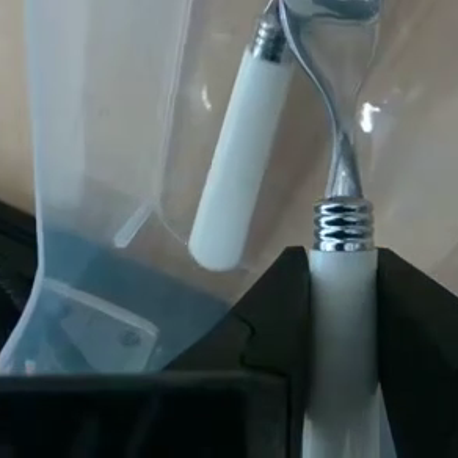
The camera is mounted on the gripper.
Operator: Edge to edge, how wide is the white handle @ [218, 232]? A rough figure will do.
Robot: roughly 15mm
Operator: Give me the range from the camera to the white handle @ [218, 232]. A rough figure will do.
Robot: roughly 165mm
